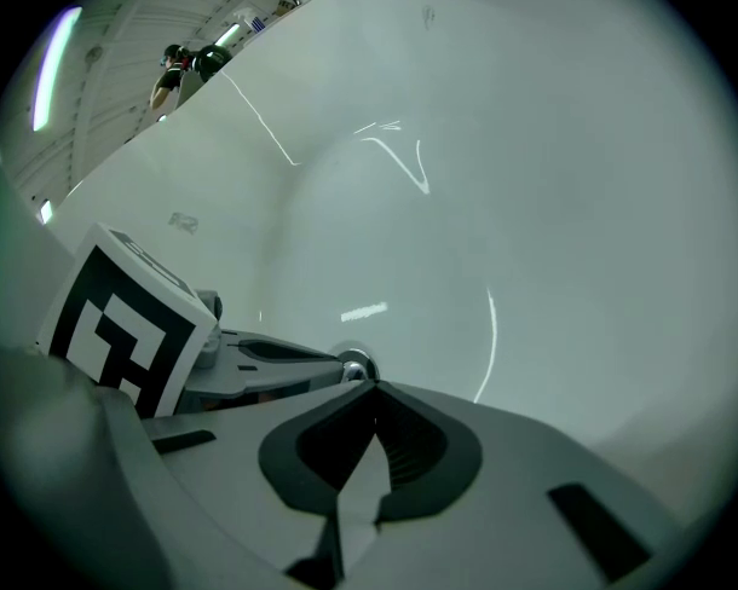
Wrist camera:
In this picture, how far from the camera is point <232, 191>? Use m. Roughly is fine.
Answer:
~0.36m.
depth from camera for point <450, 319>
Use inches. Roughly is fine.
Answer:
~6in.
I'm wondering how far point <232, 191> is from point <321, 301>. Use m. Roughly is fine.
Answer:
~0.39m.
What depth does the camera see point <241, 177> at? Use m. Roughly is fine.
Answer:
~0.38m.
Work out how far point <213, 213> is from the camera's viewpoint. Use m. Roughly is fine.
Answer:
~0.31m.
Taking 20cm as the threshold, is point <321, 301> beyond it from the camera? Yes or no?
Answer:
Yes.
